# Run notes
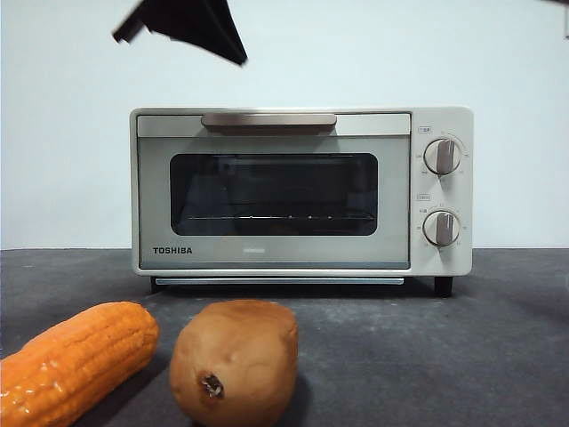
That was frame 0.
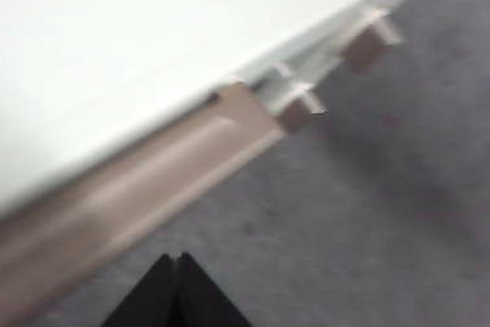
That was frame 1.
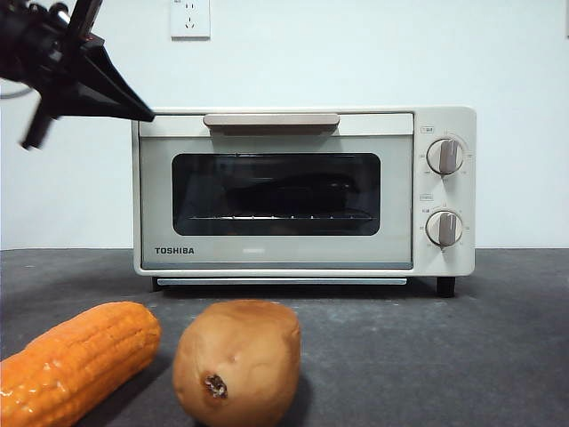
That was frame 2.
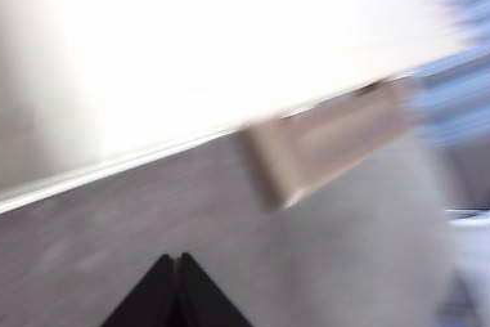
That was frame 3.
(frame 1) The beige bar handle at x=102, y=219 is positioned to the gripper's left.
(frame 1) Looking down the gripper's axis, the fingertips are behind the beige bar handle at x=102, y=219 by 5 cm.
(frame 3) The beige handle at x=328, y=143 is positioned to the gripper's right.
